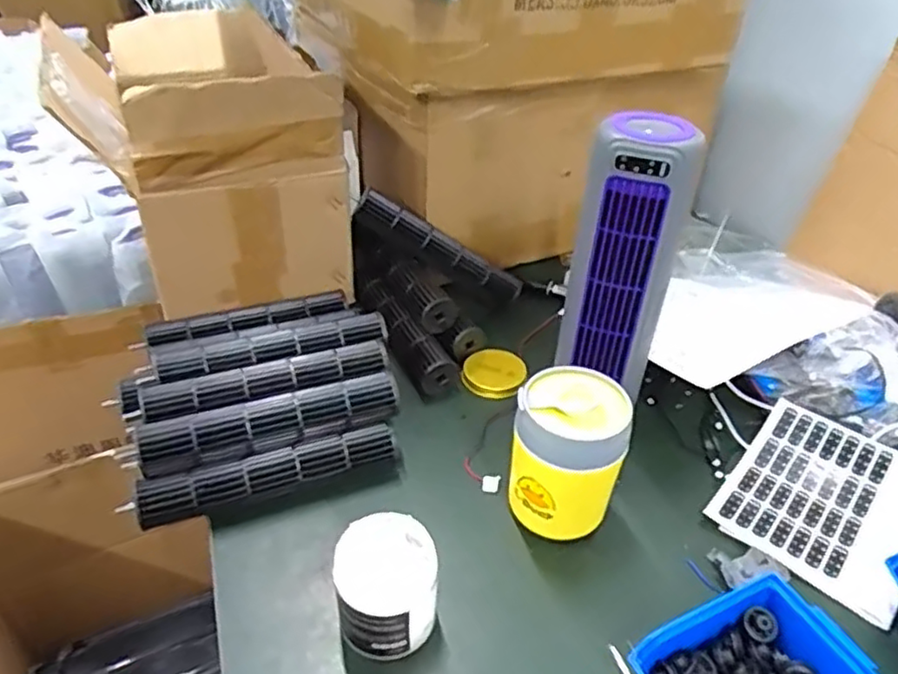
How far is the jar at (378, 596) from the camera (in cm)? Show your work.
Edges: (384, 512), (384, 661)
True size ≈ 11.1 cm
Apparent size = 661 − 512 = 149 px
Focal length ≈ 670 px
Distance = focal length × true size ÷ apparent size = 670 × 11.1 ÷ 149 = 49.9 cm
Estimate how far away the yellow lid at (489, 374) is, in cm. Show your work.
Edges: (460, 373), (527, 373)
True size ≈ 7.6 cm
Apparent size = 527 − 460 = 67 px
Distance = focal length × true size ÷ apparent size = 670 × 7.6 ÷ 67 = 76.0 cm
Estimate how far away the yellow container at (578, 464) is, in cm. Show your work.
Edges: (567, 366), (567, 541)
True size ≈ 14.8 cm
Apparent size = 541 − 366 = 175 px
Distance = focal length × true size ÷ apparent size = 670 × 14.8 ÷ 175 = 56.7 cm
